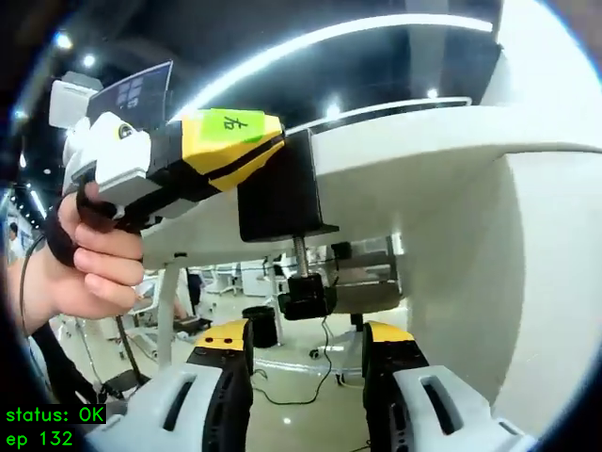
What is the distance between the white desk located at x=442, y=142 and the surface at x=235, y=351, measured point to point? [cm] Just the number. 13.5
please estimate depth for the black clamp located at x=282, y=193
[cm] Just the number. 10.0
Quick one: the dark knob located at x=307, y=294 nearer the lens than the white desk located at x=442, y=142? No
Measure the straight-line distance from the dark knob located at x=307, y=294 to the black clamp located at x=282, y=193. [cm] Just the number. 5.7
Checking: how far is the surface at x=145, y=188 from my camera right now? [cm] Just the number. 7.1
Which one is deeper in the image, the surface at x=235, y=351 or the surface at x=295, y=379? surface at x=295, y=379
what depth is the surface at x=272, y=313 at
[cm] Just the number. 133.3
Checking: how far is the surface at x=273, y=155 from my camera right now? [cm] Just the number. 10.3
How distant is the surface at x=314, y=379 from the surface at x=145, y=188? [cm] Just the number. 109.2
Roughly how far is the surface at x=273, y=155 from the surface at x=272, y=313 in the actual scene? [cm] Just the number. 142.1
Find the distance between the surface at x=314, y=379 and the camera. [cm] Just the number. 80.2
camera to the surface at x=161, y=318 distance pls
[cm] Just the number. 50.3
